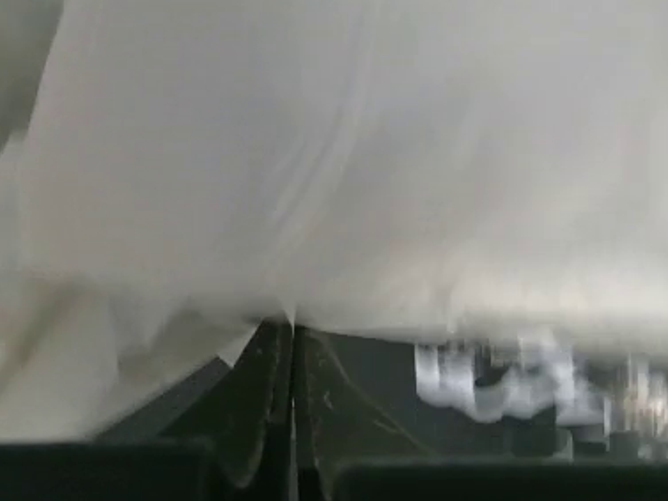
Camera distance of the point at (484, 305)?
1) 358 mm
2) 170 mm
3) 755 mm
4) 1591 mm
2
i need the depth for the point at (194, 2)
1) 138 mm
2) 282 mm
1
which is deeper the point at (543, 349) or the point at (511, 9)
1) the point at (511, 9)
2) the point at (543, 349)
2
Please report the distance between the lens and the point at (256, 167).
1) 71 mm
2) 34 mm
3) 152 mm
3
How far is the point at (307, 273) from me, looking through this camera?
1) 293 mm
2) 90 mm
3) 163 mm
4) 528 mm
3
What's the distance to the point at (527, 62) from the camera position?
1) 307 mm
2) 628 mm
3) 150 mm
3
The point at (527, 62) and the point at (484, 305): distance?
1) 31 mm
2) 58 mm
2
